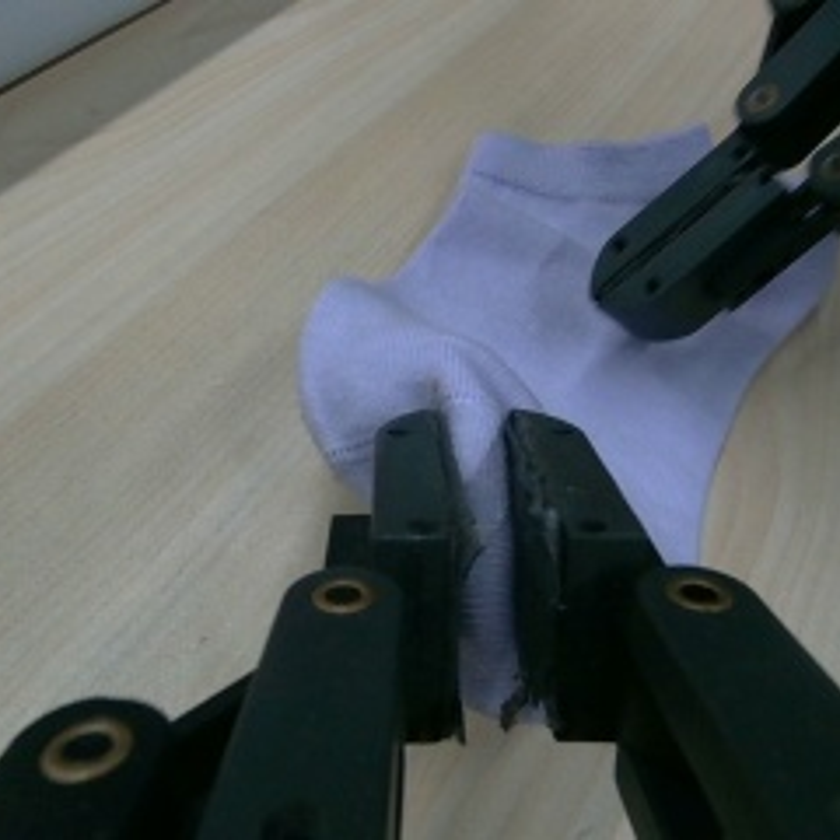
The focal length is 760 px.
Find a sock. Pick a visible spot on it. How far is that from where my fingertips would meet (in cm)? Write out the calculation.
Where the fingertips would meet: at (477, 470), depth: about 11.4 cm
Sock: at (547, 330), depth: about 17.7 cm
Ahead = object depth - fingertip depth = 17.7 - 11.4 = 6.3 cm
Right of the fingertips: about 2.2 cm
Down from the fingertips: about -2.8 cm
Straight-line distance = sqrt(ahead^2 + right^2 + down^2) = sqrt(6.3^2 + 2.2^2 + (-2.8)^2) = 7.2 cm
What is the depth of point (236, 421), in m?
0.160
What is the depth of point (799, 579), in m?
0.159
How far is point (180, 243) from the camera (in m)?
0.186
